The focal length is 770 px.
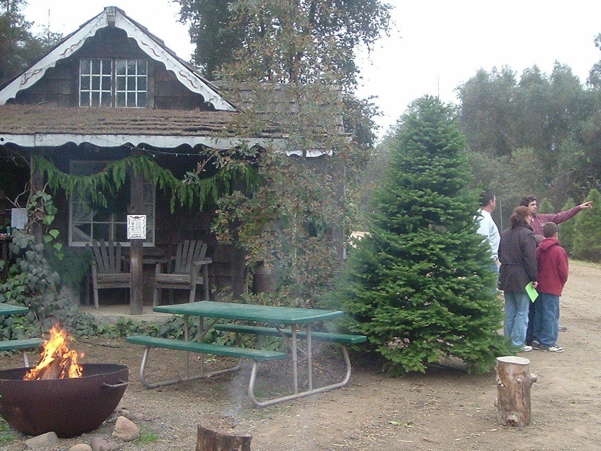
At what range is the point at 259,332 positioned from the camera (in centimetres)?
809

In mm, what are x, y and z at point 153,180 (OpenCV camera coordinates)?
(-2151, -655, 11225)

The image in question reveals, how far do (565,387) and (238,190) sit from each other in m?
5.77

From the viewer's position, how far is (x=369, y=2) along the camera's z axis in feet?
76.8

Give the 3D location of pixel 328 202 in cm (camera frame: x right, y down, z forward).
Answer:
(33, -27, 907)

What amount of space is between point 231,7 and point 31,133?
348 cm

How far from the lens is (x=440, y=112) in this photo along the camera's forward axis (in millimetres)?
8497

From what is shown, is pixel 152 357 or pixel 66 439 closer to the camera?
pixel 66 439

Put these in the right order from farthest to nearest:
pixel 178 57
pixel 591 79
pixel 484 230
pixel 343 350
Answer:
1. pixel 591 79
2. pixel 178 57
3. pixel 484 230
4. pixel 343 350

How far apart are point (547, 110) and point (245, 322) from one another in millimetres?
32558

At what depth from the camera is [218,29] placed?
24011 mm

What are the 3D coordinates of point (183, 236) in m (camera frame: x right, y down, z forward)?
(-2.09, 0.20, 13.71)

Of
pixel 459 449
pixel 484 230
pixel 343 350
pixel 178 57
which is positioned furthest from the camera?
pixel 178 57

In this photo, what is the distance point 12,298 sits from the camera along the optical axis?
10435mm

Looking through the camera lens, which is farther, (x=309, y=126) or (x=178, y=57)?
(x=178, y=57)

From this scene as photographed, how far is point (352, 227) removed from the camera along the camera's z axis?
909cm

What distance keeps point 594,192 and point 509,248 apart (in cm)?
1814

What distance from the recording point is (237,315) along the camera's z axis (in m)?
7.26

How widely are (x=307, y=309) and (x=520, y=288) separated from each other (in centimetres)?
265

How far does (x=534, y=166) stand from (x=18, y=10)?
2670 cm

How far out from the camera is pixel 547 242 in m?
9.75

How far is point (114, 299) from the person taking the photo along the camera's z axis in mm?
13370

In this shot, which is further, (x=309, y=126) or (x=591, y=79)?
(x=591, y=79)
